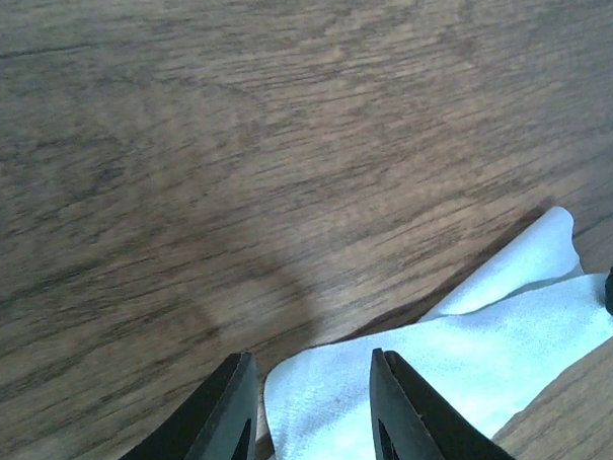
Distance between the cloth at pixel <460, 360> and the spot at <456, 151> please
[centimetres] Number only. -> 6.4
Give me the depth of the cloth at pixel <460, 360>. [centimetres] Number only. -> 11.8
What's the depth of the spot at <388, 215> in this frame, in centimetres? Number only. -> 11.8
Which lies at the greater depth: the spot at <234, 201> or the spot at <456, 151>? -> spot at <456, 151>
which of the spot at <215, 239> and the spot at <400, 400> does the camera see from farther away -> spot at <215, 239>
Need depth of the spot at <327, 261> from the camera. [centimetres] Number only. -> 11.2
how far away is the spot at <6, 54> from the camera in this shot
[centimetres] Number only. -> 8.5
